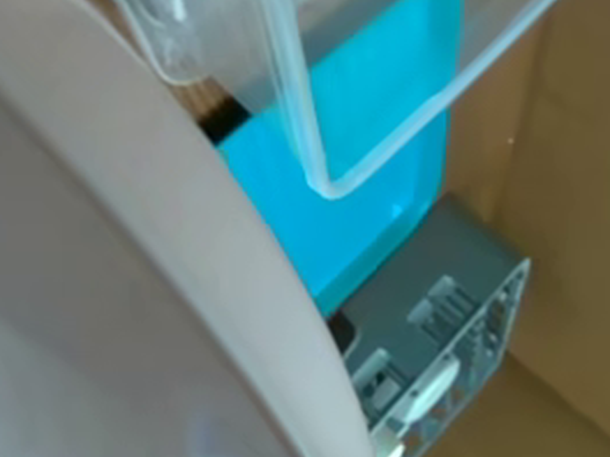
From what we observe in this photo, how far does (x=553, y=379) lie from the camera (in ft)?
3.784

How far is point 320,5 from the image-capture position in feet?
1.218

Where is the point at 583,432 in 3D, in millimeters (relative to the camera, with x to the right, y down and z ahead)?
(458, 337, 1179)

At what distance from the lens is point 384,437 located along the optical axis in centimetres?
74.1

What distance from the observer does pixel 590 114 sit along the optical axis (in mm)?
682

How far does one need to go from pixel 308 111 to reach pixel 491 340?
83.4 cm

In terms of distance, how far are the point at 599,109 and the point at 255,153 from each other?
392 millimetres

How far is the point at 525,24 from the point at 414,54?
0.181 m

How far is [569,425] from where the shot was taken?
46.69 inches

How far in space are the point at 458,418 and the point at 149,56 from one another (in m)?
1.025

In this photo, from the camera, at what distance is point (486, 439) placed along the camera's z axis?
3.920ft

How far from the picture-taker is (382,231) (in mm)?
652

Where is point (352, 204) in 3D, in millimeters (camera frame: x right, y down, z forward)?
(37, -18, 568)

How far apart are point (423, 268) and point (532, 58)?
0.219 metres

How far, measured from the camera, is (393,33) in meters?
0.447

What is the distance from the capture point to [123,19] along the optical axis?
291 mm

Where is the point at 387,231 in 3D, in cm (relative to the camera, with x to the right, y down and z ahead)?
(7.3, 0.4, 65.6)
